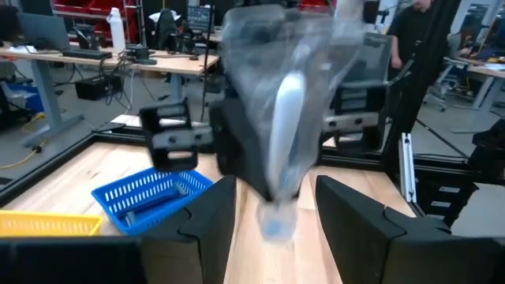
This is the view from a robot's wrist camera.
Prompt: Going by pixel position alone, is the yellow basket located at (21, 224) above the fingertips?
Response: No.

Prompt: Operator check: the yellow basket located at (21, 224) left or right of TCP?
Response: Left.

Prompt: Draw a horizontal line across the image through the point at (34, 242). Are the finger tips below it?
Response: No.

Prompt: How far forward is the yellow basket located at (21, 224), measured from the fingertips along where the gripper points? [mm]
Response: About 184 mm.

